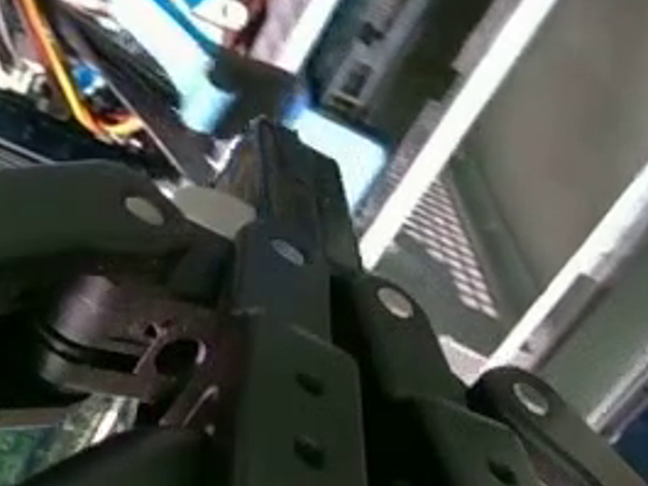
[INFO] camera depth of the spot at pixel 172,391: 11.4 centimetres
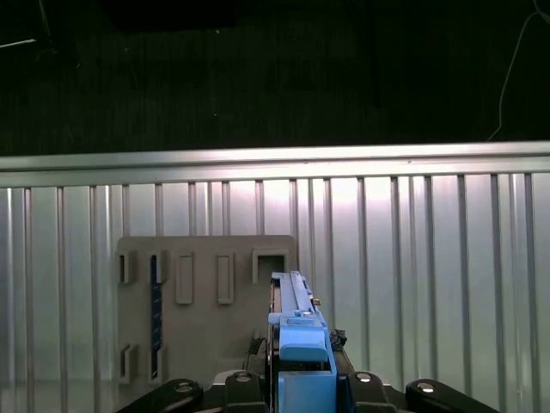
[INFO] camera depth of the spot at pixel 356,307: 39.8 centimetres
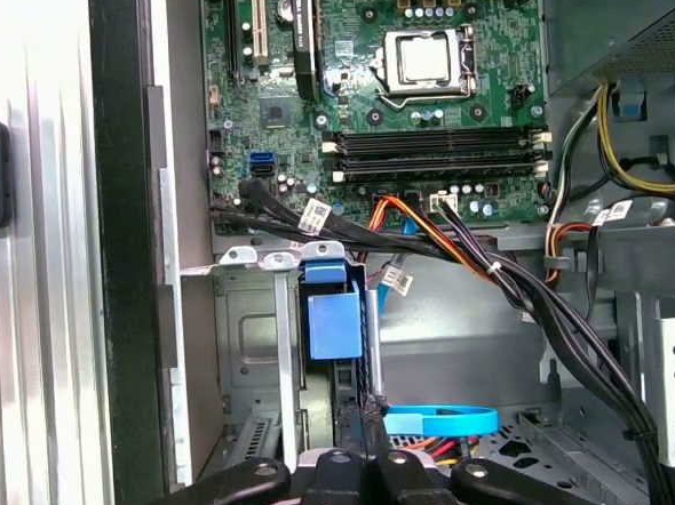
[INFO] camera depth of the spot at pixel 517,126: 32.9 centimetres
